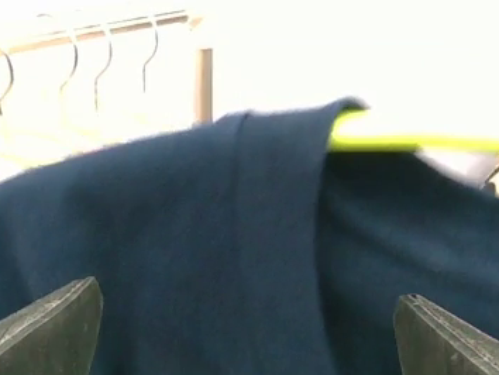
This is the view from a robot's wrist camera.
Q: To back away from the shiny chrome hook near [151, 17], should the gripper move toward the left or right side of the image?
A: right
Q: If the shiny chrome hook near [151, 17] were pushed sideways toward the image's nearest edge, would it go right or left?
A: left
